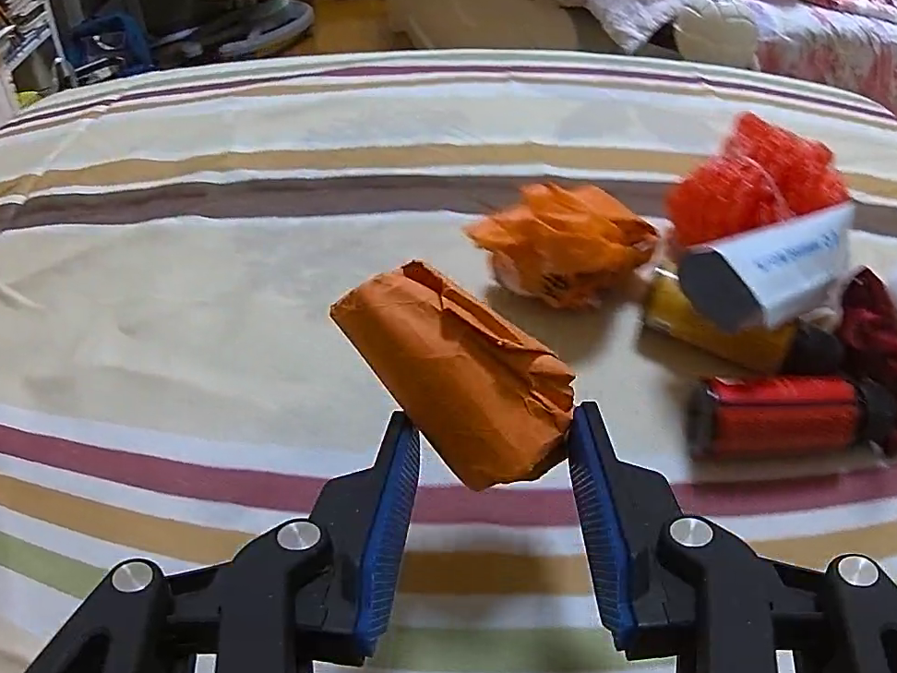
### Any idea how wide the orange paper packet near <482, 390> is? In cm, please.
2.7 cm.

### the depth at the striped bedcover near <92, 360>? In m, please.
0.177 m.

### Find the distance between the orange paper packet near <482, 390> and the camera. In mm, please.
107 mm.

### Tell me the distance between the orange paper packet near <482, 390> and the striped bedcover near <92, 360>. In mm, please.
167 mm.

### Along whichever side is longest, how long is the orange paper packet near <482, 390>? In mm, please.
50 mm.

